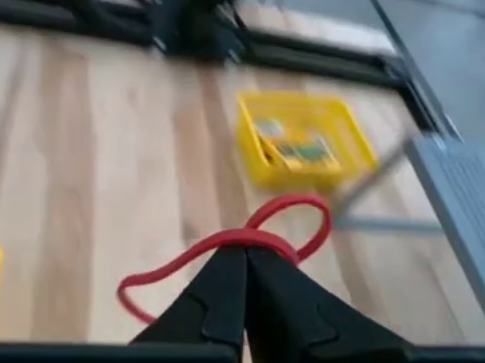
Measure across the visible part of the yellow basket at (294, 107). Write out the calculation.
Actual size ~ 15.8 cm
Edge pixels: (238, 140), (366, 140)
Size in the image = 366 - 238 = 128 px
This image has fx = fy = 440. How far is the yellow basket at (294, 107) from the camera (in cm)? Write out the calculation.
Depth = focal length * actual size / size in the image = 440 * 15.8 / 128 = 54.3 cm
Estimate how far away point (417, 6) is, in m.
3.14
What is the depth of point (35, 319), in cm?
35.1
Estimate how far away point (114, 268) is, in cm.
39.7
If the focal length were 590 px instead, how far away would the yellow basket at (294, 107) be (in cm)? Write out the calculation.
Depth = focal length * actual size / size in the image = 590 * 15.8 / 128 = 72.8 cm
